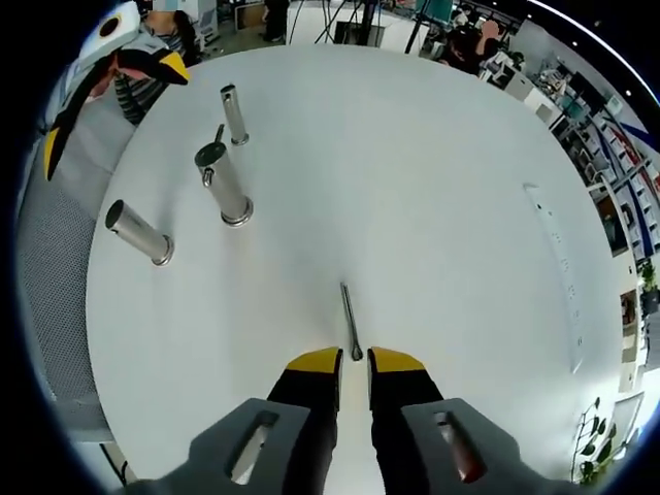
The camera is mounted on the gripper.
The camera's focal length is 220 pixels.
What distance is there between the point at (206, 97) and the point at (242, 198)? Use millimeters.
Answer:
Approximately 231 millimeters.
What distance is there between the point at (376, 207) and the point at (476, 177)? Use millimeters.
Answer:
Approximately 141 millimeters.
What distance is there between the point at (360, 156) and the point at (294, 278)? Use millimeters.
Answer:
Approximately 125 millimeters.
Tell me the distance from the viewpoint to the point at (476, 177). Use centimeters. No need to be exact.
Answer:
That's 21 centimeters.
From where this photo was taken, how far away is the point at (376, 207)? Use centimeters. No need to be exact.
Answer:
17 centimeters or so.
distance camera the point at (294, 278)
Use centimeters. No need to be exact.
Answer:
Roughly 14 centimeters.
